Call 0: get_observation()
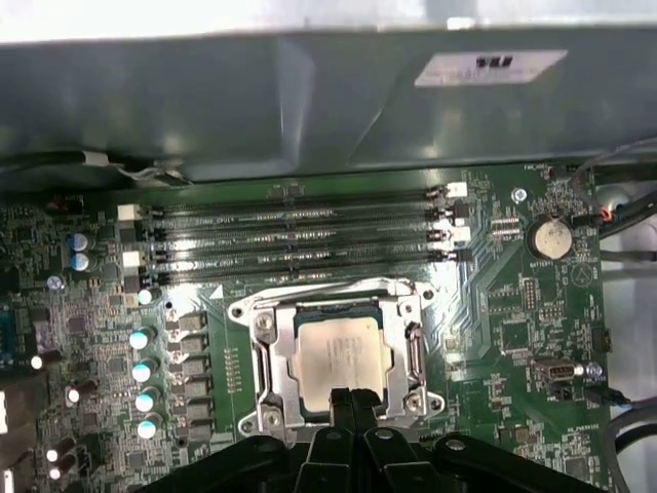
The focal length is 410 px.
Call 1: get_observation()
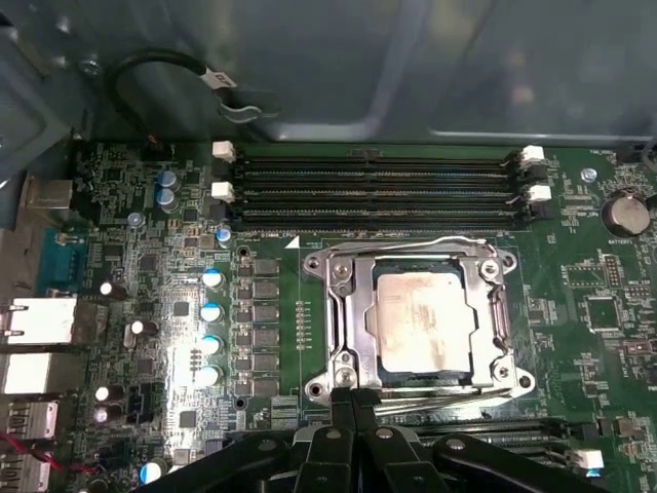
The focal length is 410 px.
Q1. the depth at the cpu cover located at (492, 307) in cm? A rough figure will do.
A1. ~18 centimeters

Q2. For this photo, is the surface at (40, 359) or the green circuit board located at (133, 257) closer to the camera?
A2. The surface at (40, 359)

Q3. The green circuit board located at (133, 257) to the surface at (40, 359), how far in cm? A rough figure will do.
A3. ~6 centimeters

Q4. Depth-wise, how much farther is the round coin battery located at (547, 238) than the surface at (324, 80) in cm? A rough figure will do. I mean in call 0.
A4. ~11 centimeters

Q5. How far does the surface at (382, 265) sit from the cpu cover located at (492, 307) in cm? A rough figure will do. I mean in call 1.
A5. ~5 centimeters

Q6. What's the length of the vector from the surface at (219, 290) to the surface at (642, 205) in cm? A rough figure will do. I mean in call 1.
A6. ~21 centimeters

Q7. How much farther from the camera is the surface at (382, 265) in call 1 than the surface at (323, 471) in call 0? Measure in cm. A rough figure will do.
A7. 10 centimeters

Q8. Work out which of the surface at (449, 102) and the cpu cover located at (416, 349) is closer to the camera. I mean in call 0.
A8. The surface at (449, 102)

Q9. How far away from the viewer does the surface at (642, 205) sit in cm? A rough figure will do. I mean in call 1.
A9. ~20 centimeters

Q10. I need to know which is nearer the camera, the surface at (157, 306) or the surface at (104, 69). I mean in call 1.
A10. The surface at (104, 69)

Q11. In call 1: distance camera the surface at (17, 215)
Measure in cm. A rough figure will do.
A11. ~16 centimeters

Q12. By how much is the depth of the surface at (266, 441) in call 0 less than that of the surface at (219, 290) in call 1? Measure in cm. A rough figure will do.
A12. 7 centimeters

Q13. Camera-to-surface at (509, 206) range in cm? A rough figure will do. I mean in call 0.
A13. ~21 centimeters

